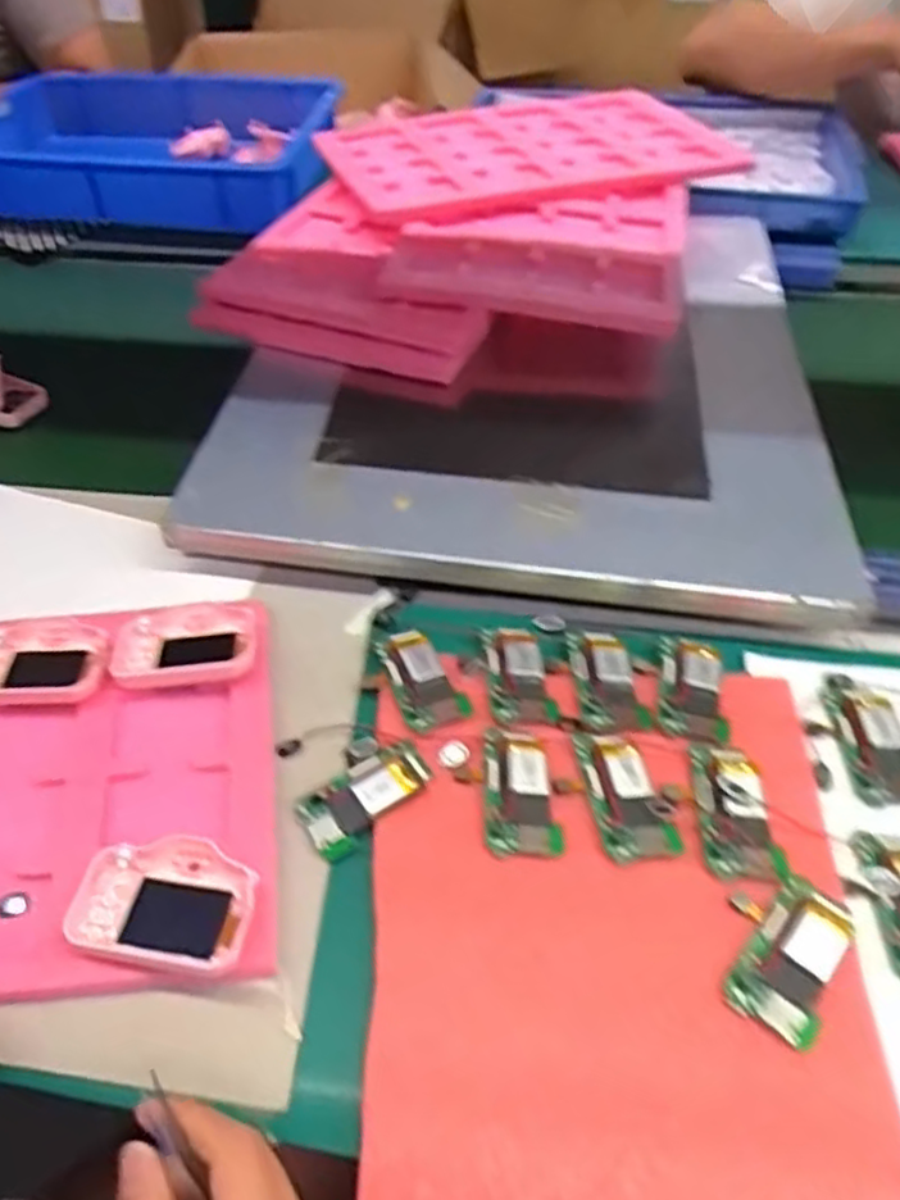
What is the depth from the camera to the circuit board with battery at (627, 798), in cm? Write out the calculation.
Edges: (610, 735), (646, 860)
True size across the view ≈ 6.5 cm
Size in pixels = √((646 − 610)² + (860 − 735)²) = 130 px
Focal length ≈ 860 px
Depth = focal length × true size ÷ size in pixels = 860 × 6.5 ÷ 130 = 43.0 cm
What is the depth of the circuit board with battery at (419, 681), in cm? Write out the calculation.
Edges: (404, 631), (443, 726)
True size across the view ≈ 5.9 cm
Size in pixels = √((443 − 404)² + (726 − 631)²) = 103 px
Depth = focal length × true size ÷ size in pixels = 860 × 5.9 ÷ 103 = 49.3 cm
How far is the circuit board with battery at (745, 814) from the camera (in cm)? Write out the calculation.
Edges: (710, 746), (751, 879)
True size across the view ≈ 6.9 cm
Size in pixels = √((751 − 710)² + (879 − 746)²) = 139 px
Depth = focal length × true size ÷ size in pixels = 860 × 6.9 ÷ 139 = 42.7 cm
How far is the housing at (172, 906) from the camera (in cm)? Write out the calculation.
Edges: (66, 912), (254, 911)
True size across the view ≈ 9.0 cm
Size in pixels = √((254 − 66)² + (912 − 911)²) = 188 px
Depth = focal length × true size ÷ size in pixels = 860 × 9.0 ÷ 188 = 41.2 cm
